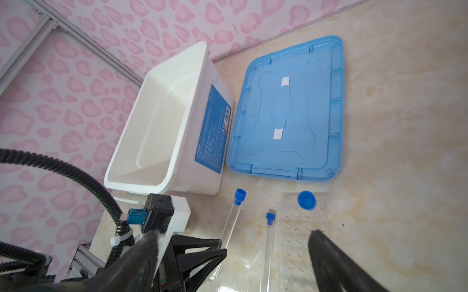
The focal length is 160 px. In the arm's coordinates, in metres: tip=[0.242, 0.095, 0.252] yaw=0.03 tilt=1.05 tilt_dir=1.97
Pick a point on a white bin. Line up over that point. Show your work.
White bin: at (182, 149)
Where the gripper would land: (306, 237)
Error right in the picture ≈ -0.146 m
Error up in the picture ≈ 0.126 m
Picture right, in the arm's axes = (cos(yaw), sin(yaw)) = (cos(0.03), sin(0.03)) = (1.000, 0.030)
Picture up, in the arm's axes = (-sin(yaw), cos(yaw)) = (-0.030, 1.000)
Move = error right × picture right + error up × picture up = -0.146 × (1.000, 0.030) + 0.126 × (-0.030, 1.000) = (-0.150, 0.122) m
Goal = tip + move = (0.242, 0.095) + (-0.150, 0.122) = (0.092, 0.217) m
Length of the move = √((-0.150)² + 0.122²) = 0.193 m
Already lined up (within 0.02 m)? 0.193 ≥ 0.02, so no
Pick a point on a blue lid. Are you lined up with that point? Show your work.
Blue lid: at (286, 141)
Where the gripper would land: (306, 237)
Error right in the picture ≈ -0.005 m
Error up in the picture ≈ 0.174 m
Picture right, in the arm's axes = (cos(yaw), sin(yaw)) = (cos(0.03), sin(0.03)) = (1.000, 0.030)
Picture up, in the arm's axes = (-sin(yaw), cos(yaw)) = (-0.030, 1.000)
Move = error right × picture right + error up × picture up = -0.005 × (1.000, 0.030) + 0.174 × (-0.030, 1.000) = (-0.010, 0.174) m
Goal = tip + move = (0.242, 0.095) + (-0.010, 0.174) = (0.232, 0.269) m
Length of the move = √((-0.010)² + 0.174²) = 0.174 m
Lined up (within 0.02 m)? 0.174 ≥ 0.02, so no
